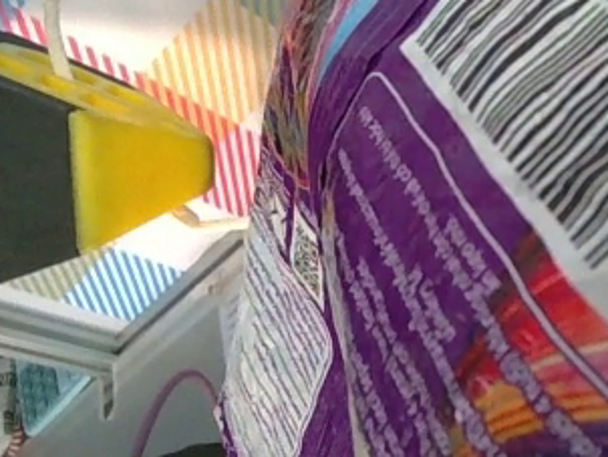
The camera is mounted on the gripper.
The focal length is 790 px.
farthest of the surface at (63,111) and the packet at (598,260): The surface at (63,111)
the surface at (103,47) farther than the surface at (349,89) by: 48.6 cm
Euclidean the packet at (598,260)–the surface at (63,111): 16.4 cm
